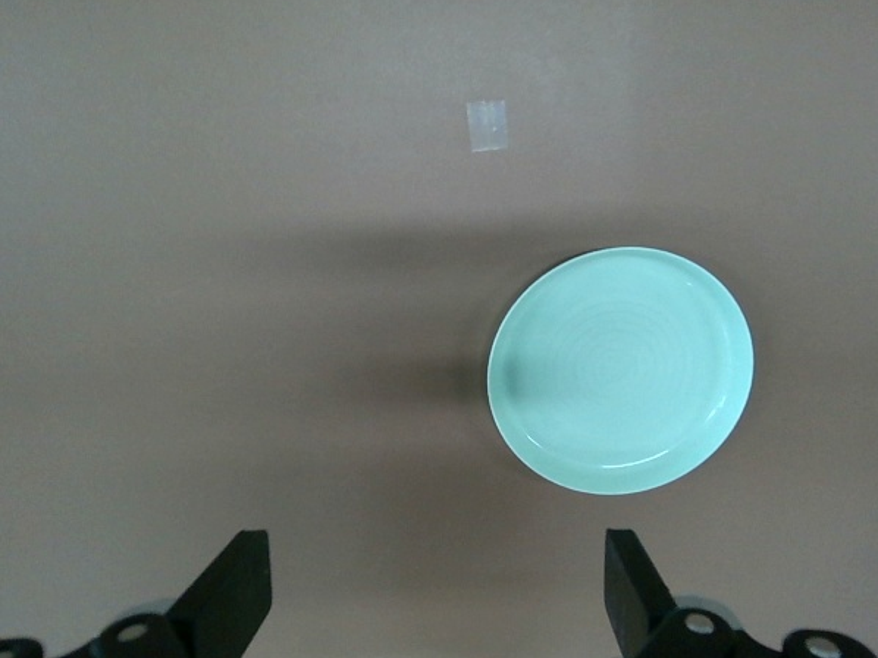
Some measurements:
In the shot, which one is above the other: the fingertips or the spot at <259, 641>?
the fingertips
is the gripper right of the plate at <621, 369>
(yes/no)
no
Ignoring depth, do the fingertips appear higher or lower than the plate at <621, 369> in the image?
lower
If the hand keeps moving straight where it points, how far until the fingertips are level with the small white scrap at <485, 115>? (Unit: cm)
20.9
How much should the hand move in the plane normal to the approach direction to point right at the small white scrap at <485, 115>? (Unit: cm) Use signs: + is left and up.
[-1.7, 17.8]
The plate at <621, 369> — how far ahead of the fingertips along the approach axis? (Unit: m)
0.245
